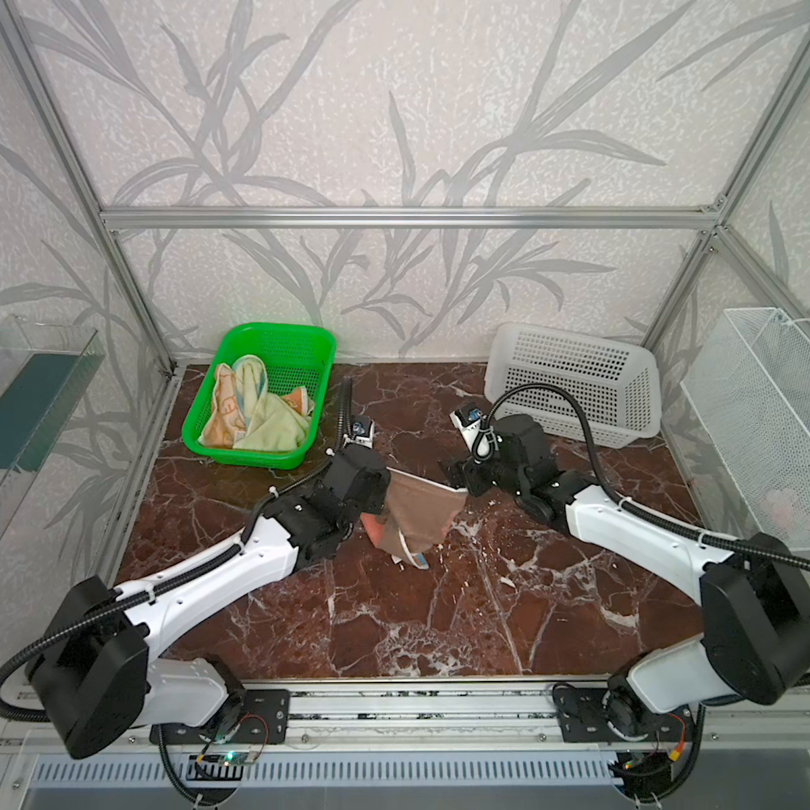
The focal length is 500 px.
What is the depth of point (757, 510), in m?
0.751
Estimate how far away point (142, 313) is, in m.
1.120
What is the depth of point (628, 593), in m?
0.880
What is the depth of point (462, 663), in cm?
80.7
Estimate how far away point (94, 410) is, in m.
0.991
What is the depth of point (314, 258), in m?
1.065
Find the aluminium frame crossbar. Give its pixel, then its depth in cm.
(712, 217), 96.0 cm
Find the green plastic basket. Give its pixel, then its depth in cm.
(301, 356), 115.4 cm
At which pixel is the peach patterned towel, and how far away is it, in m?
(226, 424), 1.033 m
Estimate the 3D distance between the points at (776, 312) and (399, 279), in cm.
68.8
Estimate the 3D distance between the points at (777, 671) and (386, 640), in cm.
54.5
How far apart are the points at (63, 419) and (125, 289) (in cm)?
46.0
